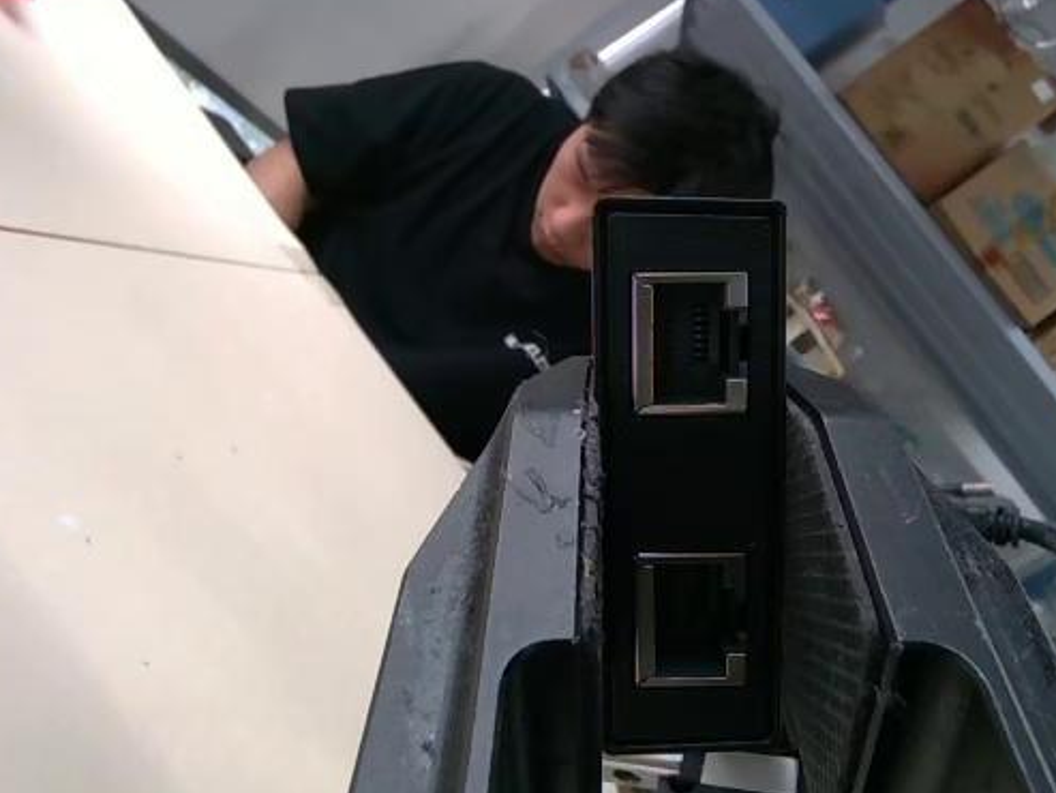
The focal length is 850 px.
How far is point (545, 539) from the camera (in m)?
0.066
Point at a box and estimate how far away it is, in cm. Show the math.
Location: (690, 472)
Edge pixels: (689, 200), (694, 749)
Apparent size = √((694 - 689)² + (749 - 200)²) = 549 px
True size ≈ 5.5 cm
Distance = focal length · true size / apparent size = 850 · 5.5 / 549 = 8.5 cm
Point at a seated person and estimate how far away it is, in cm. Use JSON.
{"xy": [446, 215], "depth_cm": 87.7}
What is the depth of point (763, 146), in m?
0.836
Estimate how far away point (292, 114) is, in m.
0.852
